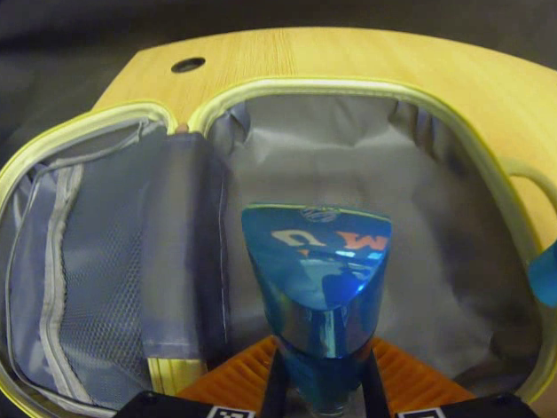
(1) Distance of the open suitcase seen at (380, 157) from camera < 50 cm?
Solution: Yes
